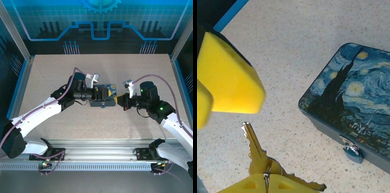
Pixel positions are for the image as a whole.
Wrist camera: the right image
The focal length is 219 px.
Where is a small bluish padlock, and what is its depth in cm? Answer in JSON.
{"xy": [351, 151], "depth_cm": 29.2}
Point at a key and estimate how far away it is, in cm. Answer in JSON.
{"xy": [254, 143], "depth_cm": 10.3}
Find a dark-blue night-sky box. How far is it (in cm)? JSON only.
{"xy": [381, 102], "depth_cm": 25.9}
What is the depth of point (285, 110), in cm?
41.8
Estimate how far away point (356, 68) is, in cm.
29.8
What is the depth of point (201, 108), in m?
0.079
